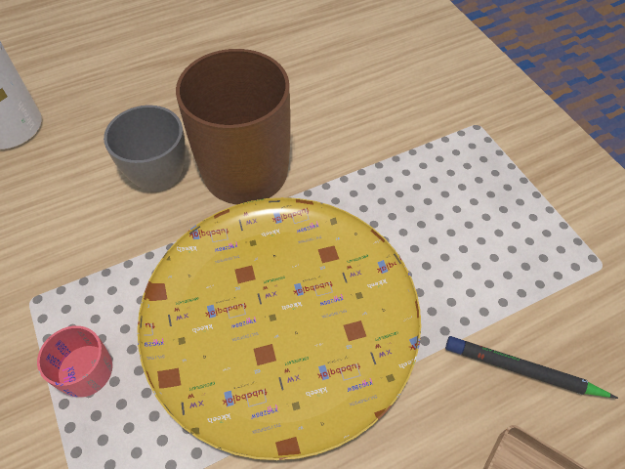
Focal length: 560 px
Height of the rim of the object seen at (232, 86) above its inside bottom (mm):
115
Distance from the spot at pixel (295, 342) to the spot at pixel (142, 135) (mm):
279
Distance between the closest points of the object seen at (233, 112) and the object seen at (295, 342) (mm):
7
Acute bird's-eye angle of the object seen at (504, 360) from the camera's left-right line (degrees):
20
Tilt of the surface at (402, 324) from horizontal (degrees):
18
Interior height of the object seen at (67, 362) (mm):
35
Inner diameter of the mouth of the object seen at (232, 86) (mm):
95
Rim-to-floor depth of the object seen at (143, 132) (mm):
61
